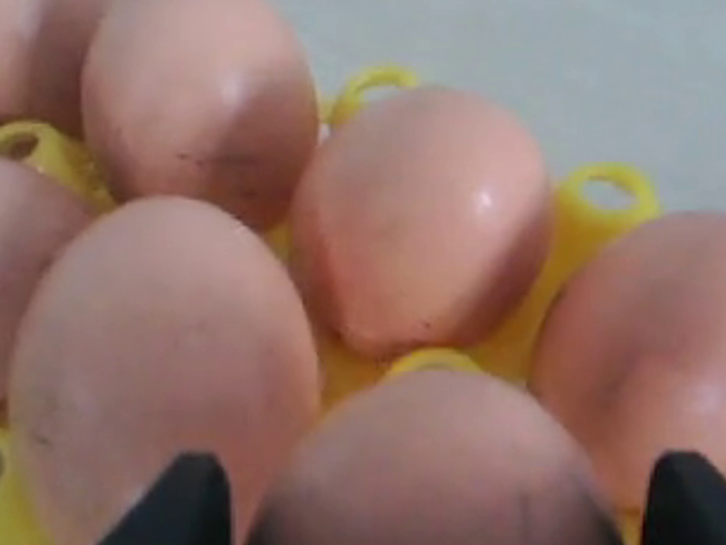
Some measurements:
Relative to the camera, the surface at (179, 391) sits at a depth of 156mm.
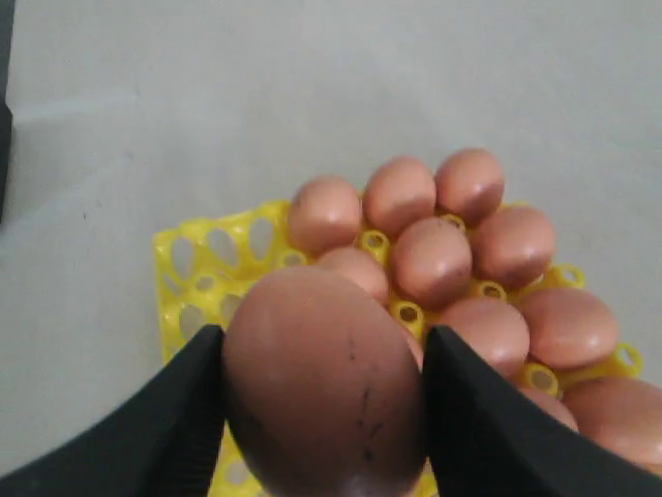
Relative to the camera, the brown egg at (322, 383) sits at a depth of 93mm.
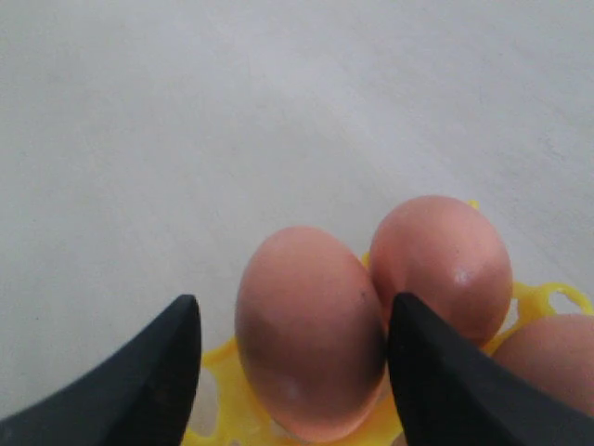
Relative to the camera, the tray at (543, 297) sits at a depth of 187mm.
